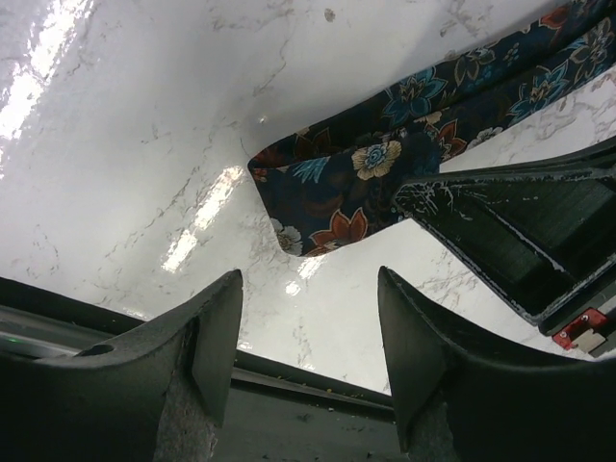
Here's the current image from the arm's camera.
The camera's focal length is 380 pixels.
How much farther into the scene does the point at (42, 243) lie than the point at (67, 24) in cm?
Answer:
About 3.4 cm
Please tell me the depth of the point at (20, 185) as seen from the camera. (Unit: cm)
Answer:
About 15.9 cm
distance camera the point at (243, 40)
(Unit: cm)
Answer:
About 16.4 cm
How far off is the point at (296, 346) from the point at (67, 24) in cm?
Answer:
About 22.0 cm
